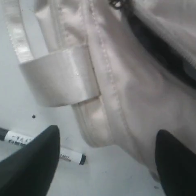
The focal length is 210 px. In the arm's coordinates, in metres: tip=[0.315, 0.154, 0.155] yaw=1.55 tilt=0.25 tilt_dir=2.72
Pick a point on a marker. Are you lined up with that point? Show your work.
Marker: at (7, 137)
Spot straight below the gripper: (102, 126)
Error right in the picture ≈ -0.105 m
Error up in the picture ≈ -0.045 m
Picture right, in the arm's axes = (cos(yaw), sin(yaw)) = (cos(1.55), sin(1.55)) = (0.021, 1.000)
Picture up, in the arm's axes = (-sin(yaw), cos(yaw)) = (-1.000, 0.021)
Move = error right × picture right + error up × picture up = -0.105 × (0.021, 1.000) + (-0.045) × (-1.000, 0.021) = (0.043, -0.106) m
Goal = tip + move = (0.315, 0.154) + (0.043, -0.106) = (0.358, 0.048) m
Distance to move = √(0.043² + (-0.106)²) = 0.114 m
Lined up (within 0.02 m)? 0.114 ≥ 0.02, so no
